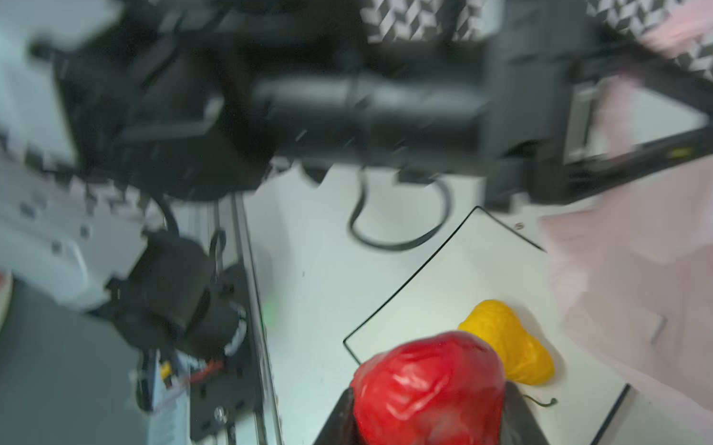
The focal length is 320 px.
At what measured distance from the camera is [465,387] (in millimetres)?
71

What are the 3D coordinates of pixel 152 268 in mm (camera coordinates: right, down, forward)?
(-174, 36, 303)

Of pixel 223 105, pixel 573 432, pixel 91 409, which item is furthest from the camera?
pixel 91 409

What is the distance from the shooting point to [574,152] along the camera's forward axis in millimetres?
98

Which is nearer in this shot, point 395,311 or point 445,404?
point 445,404

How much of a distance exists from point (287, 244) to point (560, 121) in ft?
1.294

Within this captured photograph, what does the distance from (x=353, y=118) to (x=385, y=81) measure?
0.017 meters

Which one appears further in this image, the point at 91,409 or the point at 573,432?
the point at 91,409

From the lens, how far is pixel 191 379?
1.225 feet

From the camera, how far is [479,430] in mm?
70

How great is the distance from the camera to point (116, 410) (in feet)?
1.270

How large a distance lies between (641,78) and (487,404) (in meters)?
0.111

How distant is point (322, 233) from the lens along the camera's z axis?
1.459 feet

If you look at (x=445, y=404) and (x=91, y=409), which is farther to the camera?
(x=91, y=409)

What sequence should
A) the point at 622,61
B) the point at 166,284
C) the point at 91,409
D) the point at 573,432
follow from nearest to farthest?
the point at 622,61 < the point at 573,432 < the point at 166,284 < the point at 91,409

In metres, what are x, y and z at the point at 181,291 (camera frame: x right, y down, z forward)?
(-0.157, 0.058, 0.318)

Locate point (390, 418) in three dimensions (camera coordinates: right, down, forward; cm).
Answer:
(0.8, 4.0, 7.1)

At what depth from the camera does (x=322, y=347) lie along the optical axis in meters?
0.351

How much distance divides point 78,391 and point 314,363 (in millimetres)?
286

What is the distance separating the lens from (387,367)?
7.6 cm

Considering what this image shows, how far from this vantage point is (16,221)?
0.245m

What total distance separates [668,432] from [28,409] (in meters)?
0.645
